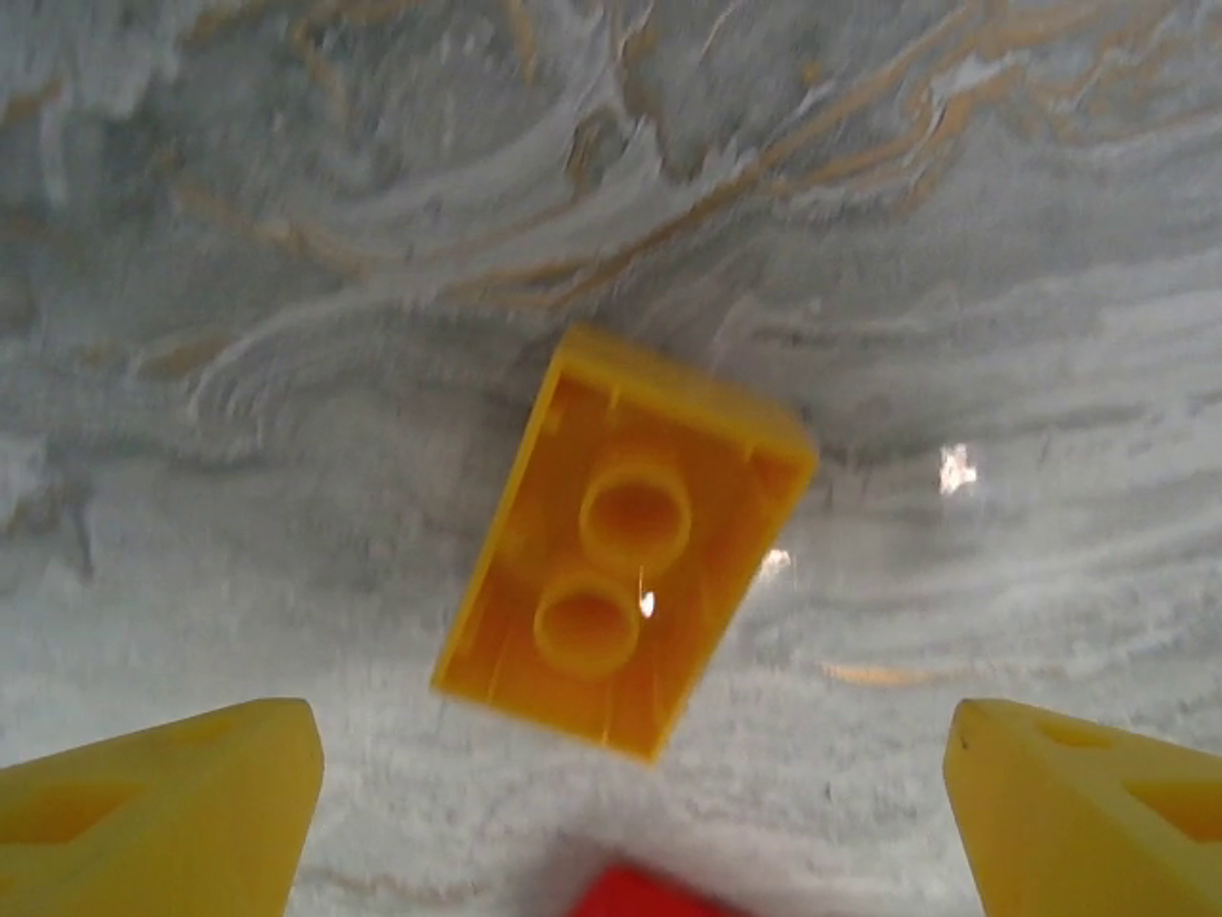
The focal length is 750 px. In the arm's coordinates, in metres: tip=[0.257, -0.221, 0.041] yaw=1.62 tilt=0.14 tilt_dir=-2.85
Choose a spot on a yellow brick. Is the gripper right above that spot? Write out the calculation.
Yellow brick: pixel (621, 566)
Going straight down, the gripper lands at: (632, 717)
Gap right in the picture ≈ -0.001 m
Gap up in the picture ≈ 0.022 m
Picture right, in the arm's axes = (cos(yaw), sin(yaw)) = (cos(1.62), sin(1.62)) = (-0.049, 0.999)
Picture up, in the arm's axes = (-sin(yaw), cos(yaw)) = (-0.999, -0.049)
Move = gap right × picture right + gap up × picture up = -0.001 × (-0.049, 0.999) + 0.022 × (-0.999, -0.049) = (-0.022, -0.002) m
Target = tip + move = (0.257, -0.221) + (-0.022, -0.002) = (0.235, -0.223) m
Distance to move = √((-0.022)² + (-0.002)²) = 0.022 m
Lined up (within 0.02 m)? 0.022 ≥ 0.02, so no
